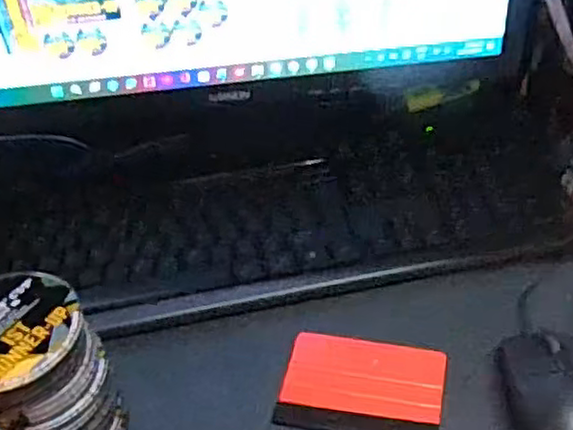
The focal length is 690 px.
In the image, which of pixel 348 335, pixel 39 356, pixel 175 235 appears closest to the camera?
pixel 39 356

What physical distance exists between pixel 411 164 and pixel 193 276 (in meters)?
0.196

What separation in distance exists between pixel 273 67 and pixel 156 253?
162 mm

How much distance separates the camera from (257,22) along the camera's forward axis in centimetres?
50.8

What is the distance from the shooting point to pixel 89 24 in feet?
1.631

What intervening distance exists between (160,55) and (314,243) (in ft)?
0.572

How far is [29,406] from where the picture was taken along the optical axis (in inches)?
13.86

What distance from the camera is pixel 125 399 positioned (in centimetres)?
42.8

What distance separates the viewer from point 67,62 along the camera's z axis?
507 mm

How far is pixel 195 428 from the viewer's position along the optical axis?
1.373 ft

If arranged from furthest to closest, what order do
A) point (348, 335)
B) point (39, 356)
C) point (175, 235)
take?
point (175, 235), point (348, 335), point (39, 356)

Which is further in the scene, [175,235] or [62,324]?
[175,235]

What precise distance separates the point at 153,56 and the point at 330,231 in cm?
17.9

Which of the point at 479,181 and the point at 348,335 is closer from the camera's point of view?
the point at 348,335

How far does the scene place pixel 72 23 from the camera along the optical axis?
49.3 centimetres

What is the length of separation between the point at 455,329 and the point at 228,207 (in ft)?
0.630

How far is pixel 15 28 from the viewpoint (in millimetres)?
490

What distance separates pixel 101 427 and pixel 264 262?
16.1 centimetres

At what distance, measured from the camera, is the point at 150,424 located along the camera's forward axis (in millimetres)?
419

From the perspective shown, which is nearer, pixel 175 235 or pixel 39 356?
pixel 39 356

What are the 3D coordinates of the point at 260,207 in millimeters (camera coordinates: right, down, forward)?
(-20, -5, 529)

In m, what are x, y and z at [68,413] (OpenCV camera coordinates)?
(-0.117, 0.107, 0.365)

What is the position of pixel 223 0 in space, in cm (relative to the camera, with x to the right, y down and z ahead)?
(-4.3, -14.7, 49.6)
